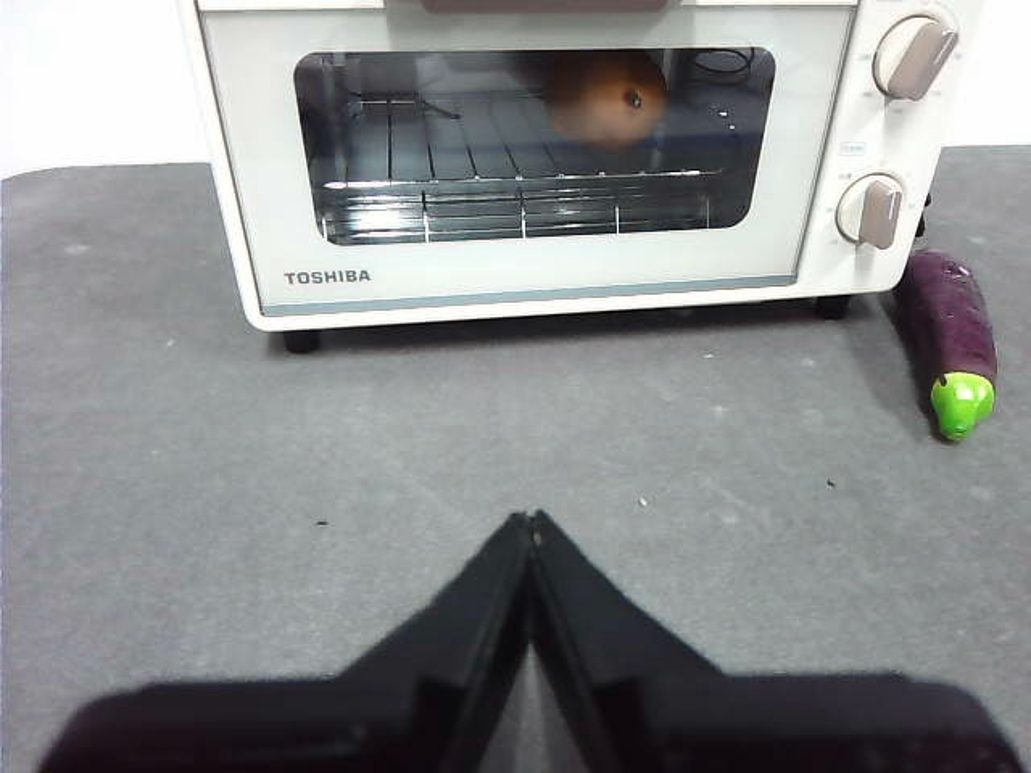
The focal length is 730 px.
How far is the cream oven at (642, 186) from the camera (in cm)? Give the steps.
Physical size: about 35.6 cm
Edge pixels: (215, 186), (930, 186)
Size in pixels = 930 - 215 = 715 px
Depth = focal length * physical size / size in pixels = 730 * 35.6 / 715 = 36.3 cm
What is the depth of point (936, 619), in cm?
26.0
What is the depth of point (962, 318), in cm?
38.0
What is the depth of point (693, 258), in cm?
39.4
